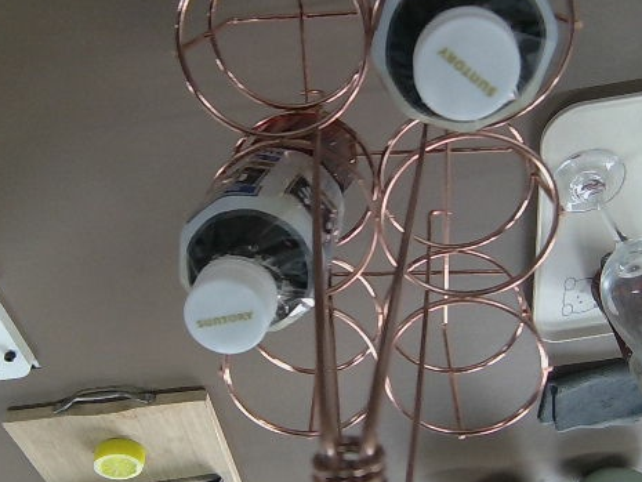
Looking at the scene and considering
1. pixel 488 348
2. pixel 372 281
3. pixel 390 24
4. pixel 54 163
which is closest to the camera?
pixel 390 24

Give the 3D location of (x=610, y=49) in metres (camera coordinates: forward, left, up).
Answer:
(0.478, -0.221, 0.146)

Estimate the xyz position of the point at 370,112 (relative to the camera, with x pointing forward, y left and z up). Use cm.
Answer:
(51.0, -4.0, 10.3)

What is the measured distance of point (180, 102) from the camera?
0.501m

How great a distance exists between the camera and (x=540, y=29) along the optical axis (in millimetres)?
217

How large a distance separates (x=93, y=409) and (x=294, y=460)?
0.835ft

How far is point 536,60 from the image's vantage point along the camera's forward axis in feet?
0.726

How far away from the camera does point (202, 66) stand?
1.585ft

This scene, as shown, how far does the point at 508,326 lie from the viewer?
0.677m

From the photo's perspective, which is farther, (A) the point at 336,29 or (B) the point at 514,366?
(B) the point at 514,366

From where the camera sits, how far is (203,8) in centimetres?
45.4

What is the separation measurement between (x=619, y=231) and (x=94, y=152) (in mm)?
472

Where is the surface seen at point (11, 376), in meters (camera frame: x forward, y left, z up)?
(0.684, 0.322, -0.141)

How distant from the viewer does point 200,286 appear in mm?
232

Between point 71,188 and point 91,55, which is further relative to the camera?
point 71,188

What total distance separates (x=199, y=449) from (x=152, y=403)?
9.4 cm

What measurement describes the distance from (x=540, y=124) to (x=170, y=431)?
1.716 feet

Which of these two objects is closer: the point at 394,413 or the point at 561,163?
the point at 561,163

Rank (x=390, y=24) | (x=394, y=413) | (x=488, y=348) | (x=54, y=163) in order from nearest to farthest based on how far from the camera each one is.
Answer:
1. (x=390, y=24)
2. (x=54, y=163)
3. (x=488, y=348)
4. (x=394, y=413)

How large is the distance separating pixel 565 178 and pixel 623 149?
5.2cm

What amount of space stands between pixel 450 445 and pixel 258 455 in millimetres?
240

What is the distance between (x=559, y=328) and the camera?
676 millimetres

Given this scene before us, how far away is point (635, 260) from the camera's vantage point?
0.538 metres
